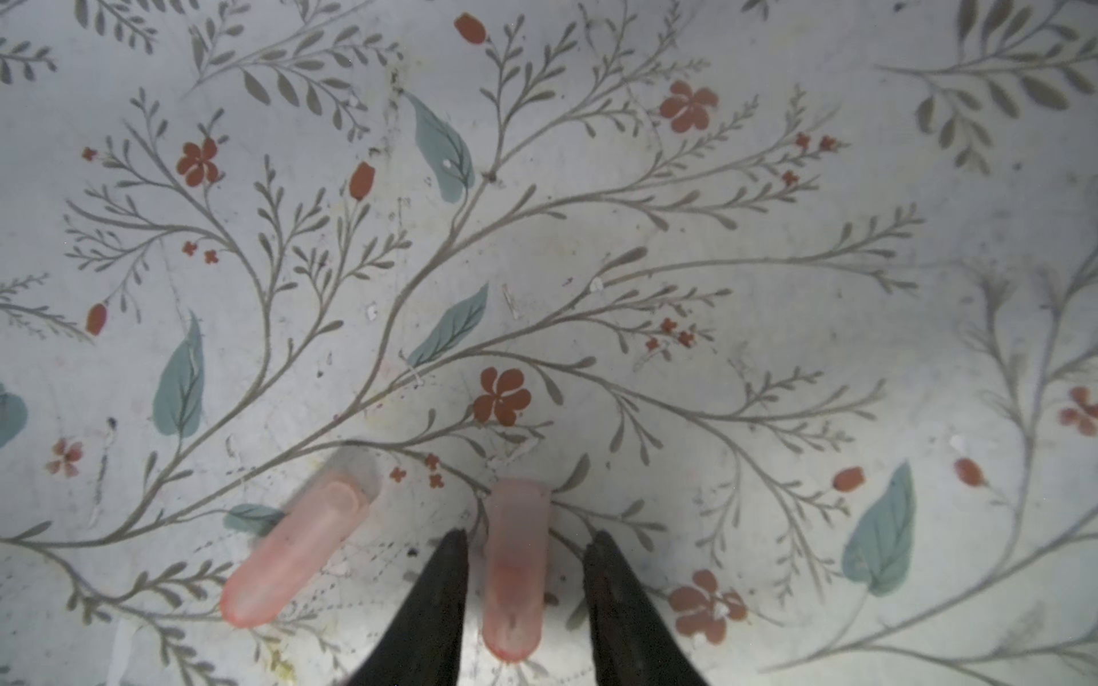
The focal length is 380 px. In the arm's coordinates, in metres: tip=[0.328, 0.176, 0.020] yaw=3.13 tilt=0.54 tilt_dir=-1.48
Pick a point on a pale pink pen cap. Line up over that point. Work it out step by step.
Pale pink pen cap: at (516, 551)
Going straight down, the gripper lands at: (526, 542)
Error right in the picture ≈ -0.002 m
Error up in the picture ≈ -0.002 m
Picture right, in the arm's axes = (cos(yaw), sin(yaw)) = (cos(3.13), sin(3.13)) = (-1.000, 0.012)
Picture up, in the arm's axes = (-sin(yaw), cos(yaw)) = (-0.012, -1.000)
Move = error right · picture right + error up · picture up = -0.002 · (-1.000, 0.012) + (-0.002) · (-0.012, -1.000) = (0.002, 0.002) m
New position = tip + move = (0.328, 0.176) + (0.002, 0.002) = (0.330, 0.178) m
Distance to move = √(0.002² + 0.002²) = 0.003 m
Lined up before the move (within 0.02 m)? 0.003 < 0.02, so yes
